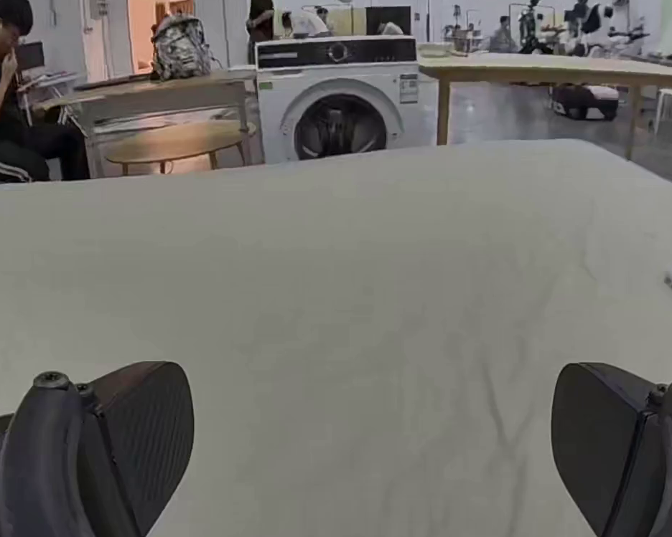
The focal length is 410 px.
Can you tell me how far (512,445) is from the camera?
0.296 metres

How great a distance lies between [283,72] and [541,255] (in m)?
1.131

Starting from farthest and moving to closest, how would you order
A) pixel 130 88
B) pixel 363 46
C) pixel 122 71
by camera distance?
pixel 122 71 > pixel 130 88 > pixel 363 46

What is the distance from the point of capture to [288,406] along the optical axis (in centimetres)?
35.8

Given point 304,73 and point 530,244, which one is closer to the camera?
point 530,244

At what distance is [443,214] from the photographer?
0.649 metres

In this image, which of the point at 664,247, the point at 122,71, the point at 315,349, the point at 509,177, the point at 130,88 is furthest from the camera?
the point at 122,71

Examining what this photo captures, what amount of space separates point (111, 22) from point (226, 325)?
6.869 metres

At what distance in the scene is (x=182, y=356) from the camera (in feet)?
1.357

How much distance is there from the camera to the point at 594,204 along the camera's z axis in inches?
24.56

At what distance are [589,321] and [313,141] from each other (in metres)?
1.265

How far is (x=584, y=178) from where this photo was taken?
28.79 inches

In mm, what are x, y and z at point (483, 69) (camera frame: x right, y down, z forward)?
(550, -729, 1318)

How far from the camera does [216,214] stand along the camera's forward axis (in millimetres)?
712

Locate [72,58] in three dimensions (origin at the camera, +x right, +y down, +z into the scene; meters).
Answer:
(-3.933, -2.781, 4.599)

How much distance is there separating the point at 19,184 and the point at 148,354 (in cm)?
92.3

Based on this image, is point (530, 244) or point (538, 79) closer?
point (530, 244)

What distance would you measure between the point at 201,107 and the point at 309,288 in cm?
133.5

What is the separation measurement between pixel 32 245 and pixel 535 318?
0.801 m

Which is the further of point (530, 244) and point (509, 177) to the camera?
point (509, 177)

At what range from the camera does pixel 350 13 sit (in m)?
6.530

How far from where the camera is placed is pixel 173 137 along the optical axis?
5.933 feet

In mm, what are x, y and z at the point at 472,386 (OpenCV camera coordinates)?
(121, 112, 354)
